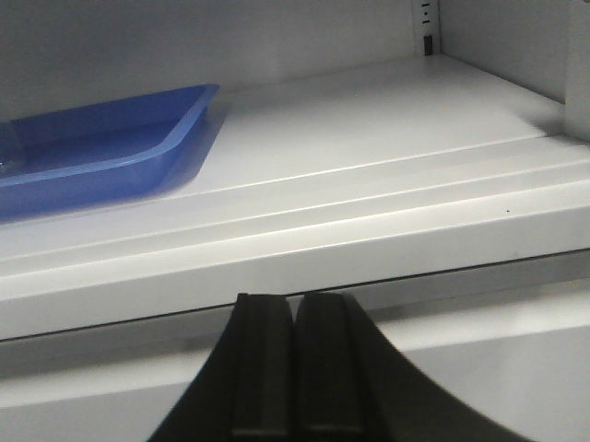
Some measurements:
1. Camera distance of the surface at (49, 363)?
About 0.24 m from the camera.
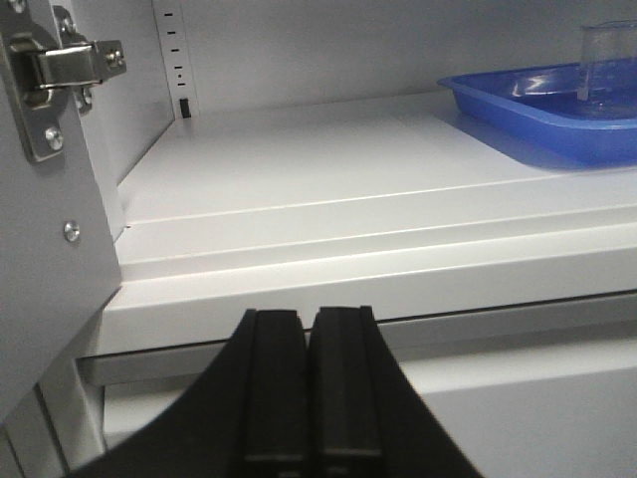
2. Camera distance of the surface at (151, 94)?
About 0.51 m from the camera.
